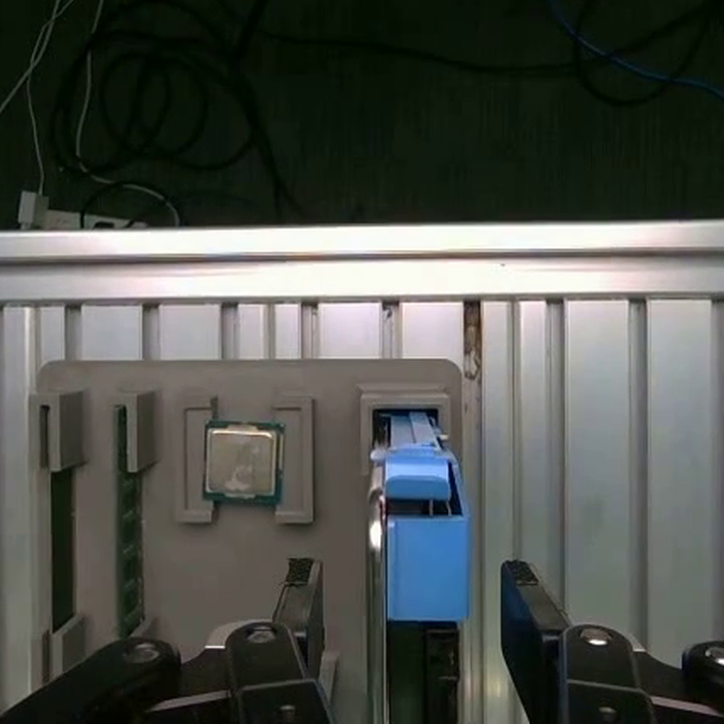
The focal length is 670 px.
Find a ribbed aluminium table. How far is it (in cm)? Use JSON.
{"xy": [706, 420], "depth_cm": 32.4}
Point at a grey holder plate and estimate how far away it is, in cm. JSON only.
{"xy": [163, 396], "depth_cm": 32.2}
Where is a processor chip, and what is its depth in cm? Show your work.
Location: (241, 464)
Edges: (242, 501), (244, 423)
Apparent span = sqrt((244 - 242)^2 + (501 - 423)^2) = 78 px
True span: about 3.6 cm
Distance from the camera = focal length * true span / apparent span = 670 * 3.6 / 78 = 30.9 cm
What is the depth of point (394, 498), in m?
0.170
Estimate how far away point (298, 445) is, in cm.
31.2
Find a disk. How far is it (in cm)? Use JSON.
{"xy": [422, 521], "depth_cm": 16.8}
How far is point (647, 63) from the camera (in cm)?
115.5
